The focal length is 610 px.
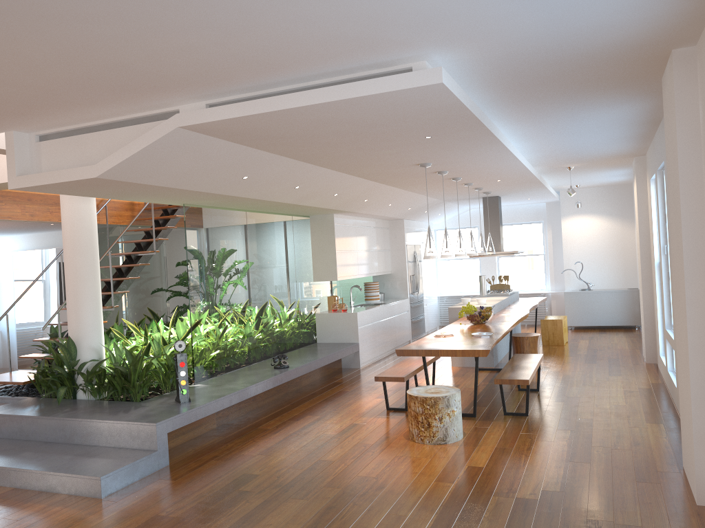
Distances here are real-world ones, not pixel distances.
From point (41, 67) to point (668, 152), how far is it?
3.89m

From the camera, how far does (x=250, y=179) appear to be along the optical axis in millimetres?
5656

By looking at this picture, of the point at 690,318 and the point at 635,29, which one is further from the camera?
the point at 690,318

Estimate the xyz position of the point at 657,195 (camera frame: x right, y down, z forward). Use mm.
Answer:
(3249, -729, 6497)

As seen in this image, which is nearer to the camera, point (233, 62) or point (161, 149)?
point (233, 62)

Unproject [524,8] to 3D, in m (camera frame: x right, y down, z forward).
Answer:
(0.81, -1.20, 2.86)

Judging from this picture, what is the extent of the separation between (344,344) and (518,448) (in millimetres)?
4208

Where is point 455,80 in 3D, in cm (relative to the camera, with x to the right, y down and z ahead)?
(67, -120, 398)

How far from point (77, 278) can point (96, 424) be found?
5.22 ft

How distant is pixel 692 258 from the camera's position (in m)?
3.60

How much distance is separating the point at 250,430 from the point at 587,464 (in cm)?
305

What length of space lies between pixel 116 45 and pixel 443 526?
3.15 m

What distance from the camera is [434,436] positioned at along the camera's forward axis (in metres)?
5.06

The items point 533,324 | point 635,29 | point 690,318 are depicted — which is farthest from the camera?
point 533,324

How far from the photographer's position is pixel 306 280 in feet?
29.2

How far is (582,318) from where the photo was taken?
37.9 ft

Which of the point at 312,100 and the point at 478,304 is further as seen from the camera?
the point at 478,304

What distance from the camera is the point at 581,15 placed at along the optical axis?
2.99 meters

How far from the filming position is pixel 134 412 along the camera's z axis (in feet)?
17.2

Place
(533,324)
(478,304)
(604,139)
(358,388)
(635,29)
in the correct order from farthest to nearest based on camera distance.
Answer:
(533,324), (478,304), (358,388), (604,139), (635,29)

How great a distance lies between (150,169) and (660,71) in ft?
12.0

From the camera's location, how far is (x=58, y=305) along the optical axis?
10248 mm

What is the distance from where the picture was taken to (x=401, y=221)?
1116 cm
